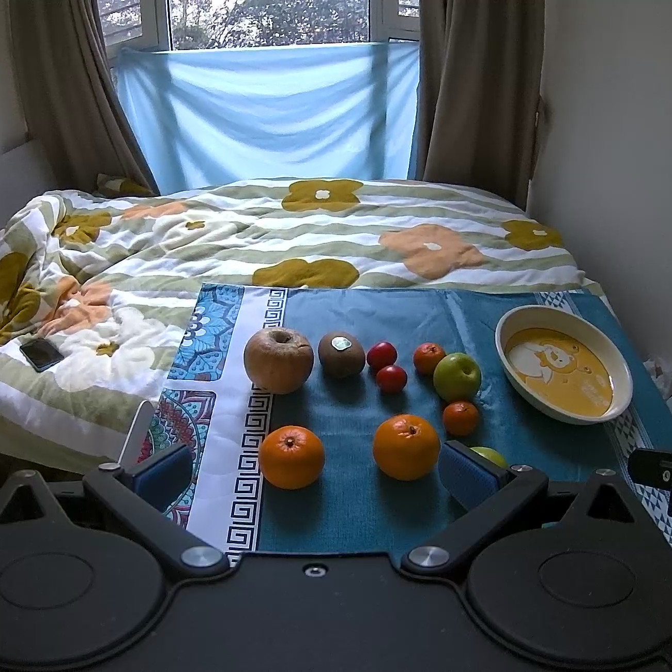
> When shrinking the frame from the right edge only, which survives the crop longest, the kiwi at (x=340, y=351) or the green apple at (x=458, y=376)?
the kiwi
> If the green apple at (x=458, y=376) is to end up where the kiwi at (x=340, y=351) is now, must it go right or left in the camera view?
left
